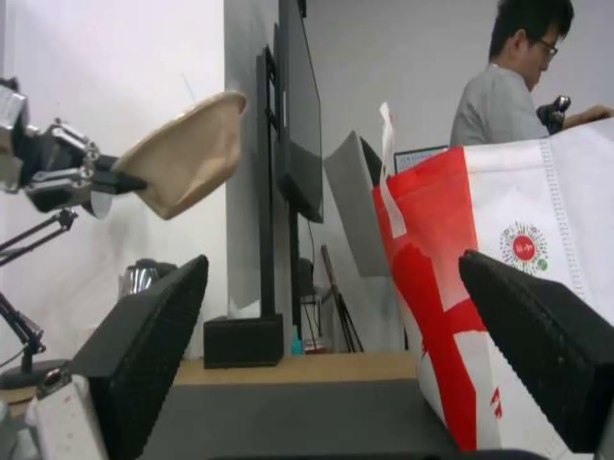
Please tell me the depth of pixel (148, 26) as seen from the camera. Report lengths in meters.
That's 1.090 meters.

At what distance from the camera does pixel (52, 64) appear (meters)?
That's 1.139 meters.

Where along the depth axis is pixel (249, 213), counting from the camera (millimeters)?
Around 1169 millimeters.

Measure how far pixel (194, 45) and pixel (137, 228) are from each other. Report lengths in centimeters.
roughly 50.4 centimeters

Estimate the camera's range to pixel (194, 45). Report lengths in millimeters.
Approximately 1055 millimeters.

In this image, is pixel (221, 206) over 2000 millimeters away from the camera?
No

